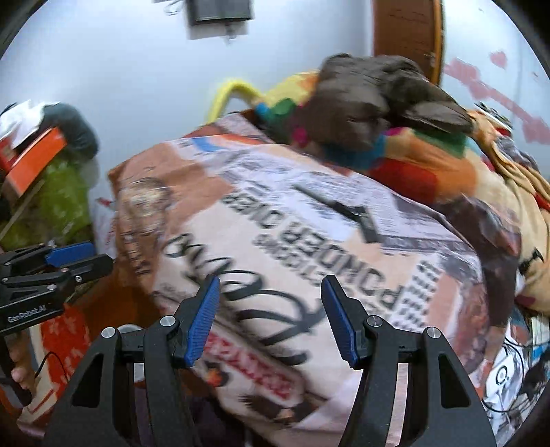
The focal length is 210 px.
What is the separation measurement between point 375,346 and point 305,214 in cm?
28.1

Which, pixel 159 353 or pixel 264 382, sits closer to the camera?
pixel 159 353

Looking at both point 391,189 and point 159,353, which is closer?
point 159,353

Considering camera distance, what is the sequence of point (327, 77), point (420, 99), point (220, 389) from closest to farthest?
1. point (220, 389)
2. point (420, 99)
3. point (327, 77)

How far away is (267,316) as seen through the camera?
0.230 meters

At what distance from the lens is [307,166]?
428mm

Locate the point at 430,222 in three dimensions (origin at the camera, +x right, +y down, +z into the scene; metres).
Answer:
(0.284, -0.008, 0.294)

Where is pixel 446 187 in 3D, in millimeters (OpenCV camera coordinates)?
(370, -83, 322)

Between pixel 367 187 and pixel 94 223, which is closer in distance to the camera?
pixel 367 187

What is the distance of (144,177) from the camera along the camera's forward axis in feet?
1.318

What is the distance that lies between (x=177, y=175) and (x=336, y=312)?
43.4 centimetres

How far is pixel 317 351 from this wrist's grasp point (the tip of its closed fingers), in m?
0.128

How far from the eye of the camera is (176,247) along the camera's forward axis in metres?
0.326

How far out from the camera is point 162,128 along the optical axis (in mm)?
1034

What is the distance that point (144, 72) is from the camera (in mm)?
756

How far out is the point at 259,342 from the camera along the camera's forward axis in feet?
0.728

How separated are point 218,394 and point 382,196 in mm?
428

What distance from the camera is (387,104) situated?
1.328 ft

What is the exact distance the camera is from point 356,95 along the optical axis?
336mm

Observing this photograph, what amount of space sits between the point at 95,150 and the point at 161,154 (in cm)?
66.5

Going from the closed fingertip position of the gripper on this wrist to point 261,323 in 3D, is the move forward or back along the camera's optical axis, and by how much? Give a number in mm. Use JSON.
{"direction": "forward", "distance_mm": 98}

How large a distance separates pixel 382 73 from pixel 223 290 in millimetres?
586

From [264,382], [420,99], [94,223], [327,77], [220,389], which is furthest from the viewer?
[94,223]

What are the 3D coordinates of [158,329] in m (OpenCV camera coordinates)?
(-0.042, 0.039, 0.067)

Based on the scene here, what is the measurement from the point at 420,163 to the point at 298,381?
0.465m

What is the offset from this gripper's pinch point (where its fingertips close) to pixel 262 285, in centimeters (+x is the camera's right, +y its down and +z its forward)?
(-0.8, 3.6, 12.9)

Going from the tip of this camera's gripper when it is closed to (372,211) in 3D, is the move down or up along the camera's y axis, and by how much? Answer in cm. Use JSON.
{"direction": "up", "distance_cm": 6.3}
